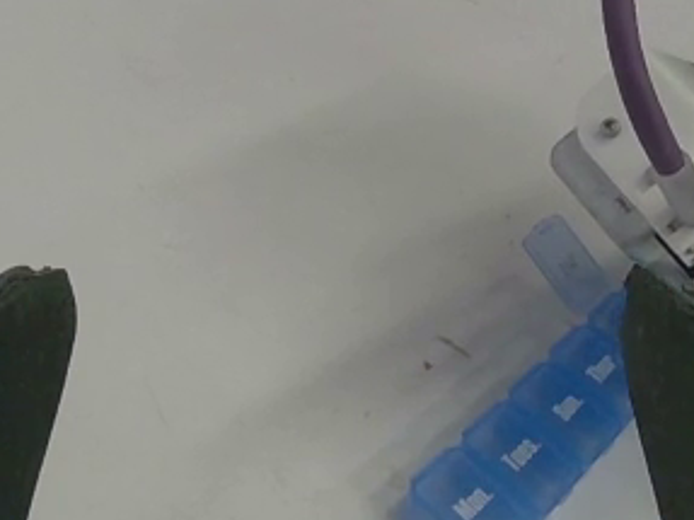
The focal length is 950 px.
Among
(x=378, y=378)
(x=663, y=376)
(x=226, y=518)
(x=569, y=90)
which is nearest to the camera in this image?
(x=663, y=376)

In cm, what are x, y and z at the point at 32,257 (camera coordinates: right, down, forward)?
(-12.4, -0.1, 37.5)

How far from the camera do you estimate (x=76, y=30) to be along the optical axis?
1.546ft

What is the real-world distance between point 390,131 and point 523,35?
0.445ft

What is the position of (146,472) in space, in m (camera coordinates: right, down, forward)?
(-0.068, 0.072, 0.328)

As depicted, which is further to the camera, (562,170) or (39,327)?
(562,170)

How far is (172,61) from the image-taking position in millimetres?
470

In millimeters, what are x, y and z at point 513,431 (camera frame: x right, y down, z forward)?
(59, 60, 342)

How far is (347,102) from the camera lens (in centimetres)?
47.9

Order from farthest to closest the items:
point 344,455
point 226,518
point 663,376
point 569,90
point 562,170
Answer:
1. point 569,90
2. point 344,455
3. point 226,518
4. point 562,170
5. point 663,376

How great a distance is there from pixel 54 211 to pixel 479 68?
9.82 inches

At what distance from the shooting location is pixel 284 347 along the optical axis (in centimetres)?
37.4

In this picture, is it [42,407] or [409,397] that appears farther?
[409,397]

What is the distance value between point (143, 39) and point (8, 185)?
0.121m

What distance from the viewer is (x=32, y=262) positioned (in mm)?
374

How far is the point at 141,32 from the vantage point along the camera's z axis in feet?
1.578

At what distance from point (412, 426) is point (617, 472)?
0.080m

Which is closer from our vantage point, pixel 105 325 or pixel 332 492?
pixel 332 492

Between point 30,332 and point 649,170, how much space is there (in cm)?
18.3

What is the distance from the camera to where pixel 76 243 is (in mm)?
384

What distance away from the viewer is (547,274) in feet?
1.379

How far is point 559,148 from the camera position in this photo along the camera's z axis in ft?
0.940

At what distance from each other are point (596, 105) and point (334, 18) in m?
0.275
